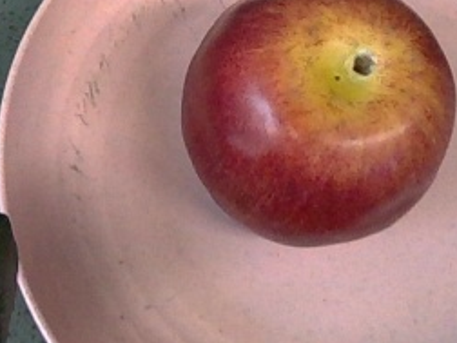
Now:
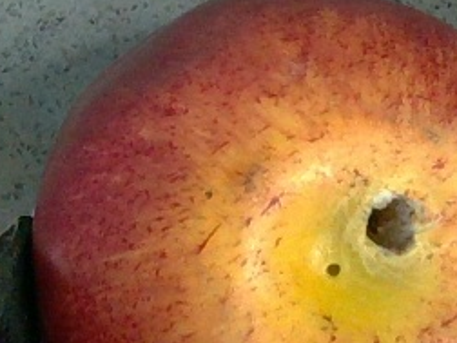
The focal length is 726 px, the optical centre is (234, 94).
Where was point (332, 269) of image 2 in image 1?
moved
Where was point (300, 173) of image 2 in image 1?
moved
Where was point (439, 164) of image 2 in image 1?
moved
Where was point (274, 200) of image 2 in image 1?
moved
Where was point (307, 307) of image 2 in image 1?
moved
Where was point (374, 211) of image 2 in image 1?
moved
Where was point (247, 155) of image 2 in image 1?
moved
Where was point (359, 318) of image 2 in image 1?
moved
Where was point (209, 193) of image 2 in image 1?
moved
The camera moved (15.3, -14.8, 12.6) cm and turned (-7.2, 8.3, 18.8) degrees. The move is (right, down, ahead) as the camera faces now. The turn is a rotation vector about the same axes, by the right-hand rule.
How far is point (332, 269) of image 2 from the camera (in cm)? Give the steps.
In image 1: it moved, so can't triangulate
Depth ≈ 7.6 cm
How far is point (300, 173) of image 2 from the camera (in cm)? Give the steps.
In image 1: it moved, so can't triangulate
Depth ≈ 7.7 cm
